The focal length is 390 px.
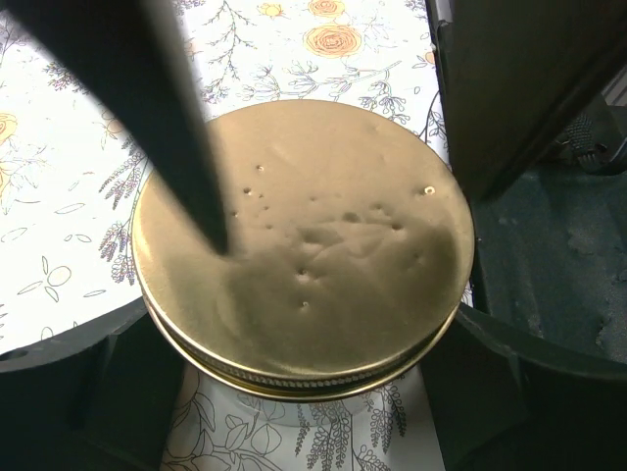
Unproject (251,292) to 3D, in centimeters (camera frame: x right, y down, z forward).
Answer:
(-1.2, 1.2, 8.4)

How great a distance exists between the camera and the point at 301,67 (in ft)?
0.67

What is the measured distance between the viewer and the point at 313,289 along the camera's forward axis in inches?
3.33

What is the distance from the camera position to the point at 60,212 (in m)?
0.16

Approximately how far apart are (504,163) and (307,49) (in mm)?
176

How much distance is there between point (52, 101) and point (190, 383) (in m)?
0.16

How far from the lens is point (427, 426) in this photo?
0.12 metres

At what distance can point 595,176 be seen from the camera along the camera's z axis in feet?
0.56

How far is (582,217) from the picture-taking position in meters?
0.16

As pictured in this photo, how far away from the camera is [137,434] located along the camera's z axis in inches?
3.82

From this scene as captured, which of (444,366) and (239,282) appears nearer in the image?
(239,282)

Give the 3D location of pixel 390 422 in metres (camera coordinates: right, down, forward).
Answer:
(0.027, 0.058, 0.121)

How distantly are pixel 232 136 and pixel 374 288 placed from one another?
57mm

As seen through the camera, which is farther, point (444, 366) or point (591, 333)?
point (591, 333)

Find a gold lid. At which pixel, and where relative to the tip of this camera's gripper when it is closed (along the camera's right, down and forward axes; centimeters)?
(305, 236), offset (0.1, -1.8, -5.8)

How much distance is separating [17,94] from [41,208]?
3.06 inches

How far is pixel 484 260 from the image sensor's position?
0.495 ft
